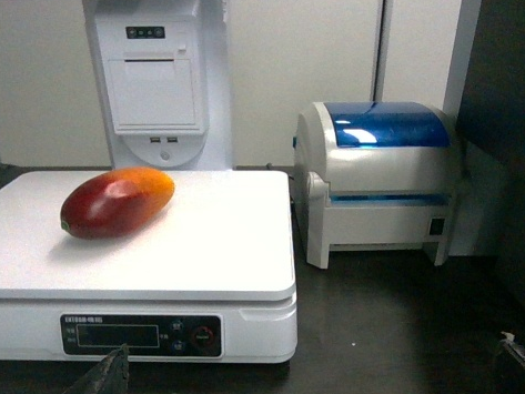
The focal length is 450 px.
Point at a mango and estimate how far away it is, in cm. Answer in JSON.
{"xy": [117, 201], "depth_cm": 39.9}
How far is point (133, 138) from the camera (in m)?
0.630
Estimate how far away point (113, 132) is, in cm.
64.8
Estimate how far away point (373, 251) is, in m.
0.575
